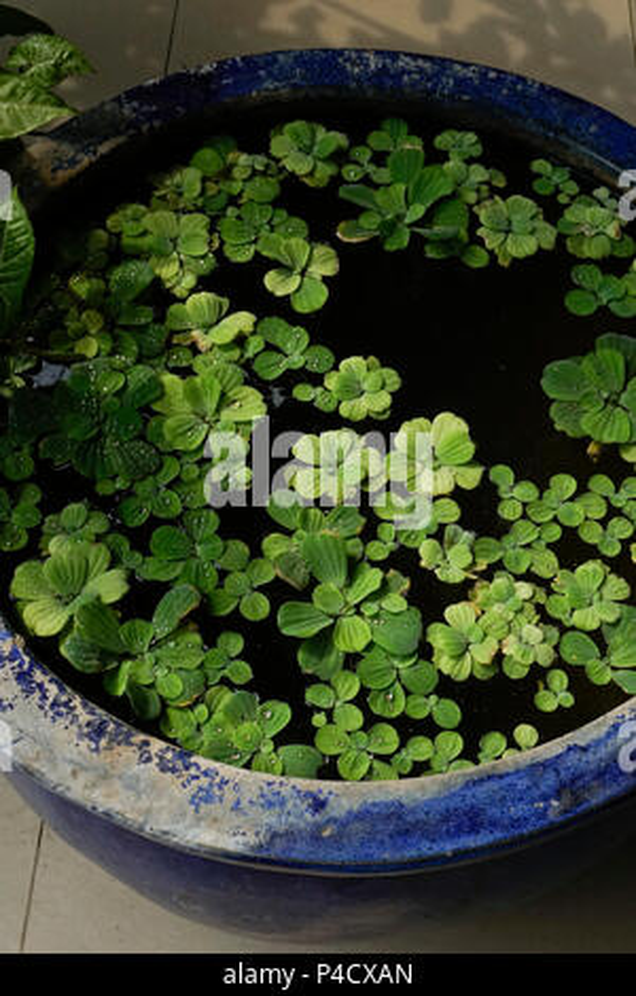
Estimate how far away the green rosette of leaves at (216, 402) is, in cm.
136.3
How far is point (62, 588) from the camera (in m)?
1.225
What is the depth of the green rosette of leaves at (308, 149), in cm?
157.4
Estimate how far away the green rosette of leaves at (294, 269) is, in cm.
147.6
